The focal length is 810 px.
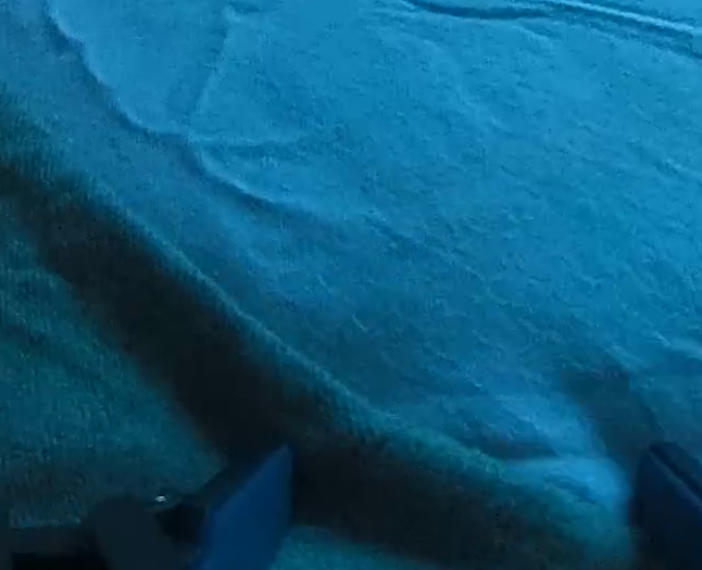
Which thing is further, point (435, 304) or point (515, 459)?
point (435, 304)

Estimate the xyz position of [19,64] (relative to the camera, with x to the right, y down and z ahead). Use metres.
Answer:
(-0.105, -0.067, 0.231)

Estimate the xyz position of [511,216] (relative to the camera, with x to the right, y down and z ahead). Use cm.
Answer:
(3.7, -1.6, 18.5)

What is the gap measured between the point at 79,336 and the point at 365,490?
7.6 cm

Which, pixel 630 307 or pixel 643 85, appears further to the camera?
pixel 643 85

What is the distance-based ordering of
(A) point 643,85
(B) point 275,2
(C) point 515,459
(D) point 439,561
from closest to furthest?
(D) point 439,561 < (C) point 515,459 < (A) point 643,85 < (B) point 275,2

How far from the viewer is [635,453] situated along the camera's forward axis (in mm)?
150

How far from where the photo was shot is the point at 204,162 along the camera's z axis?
0.199 meters

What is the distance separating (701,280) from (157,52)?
162mm

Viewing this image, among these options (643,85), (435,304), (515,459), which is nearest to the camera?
(515,459)

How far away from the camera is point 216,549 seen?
101mm

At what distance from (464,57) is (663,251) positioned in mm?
80

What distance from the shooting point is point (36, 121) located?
0.211 meters

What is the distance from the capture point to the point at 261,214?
189 mm

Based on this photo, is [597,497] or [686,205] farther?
[686,205]

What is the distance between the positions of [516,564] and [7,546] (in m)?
0.081

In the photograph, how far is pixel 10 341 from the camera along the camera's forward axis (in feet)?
0.563

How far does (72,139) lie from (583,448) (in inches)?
5.94

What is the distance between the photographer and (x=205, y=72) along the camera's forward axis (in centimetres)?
21.9

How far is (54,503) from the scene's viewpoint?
0.477 feet

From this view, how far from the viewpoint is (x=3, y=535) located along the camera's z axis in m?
0.088

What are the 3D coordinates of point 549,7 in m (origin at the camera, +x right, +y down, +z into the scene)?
(0.058, -0.084, 0.230)
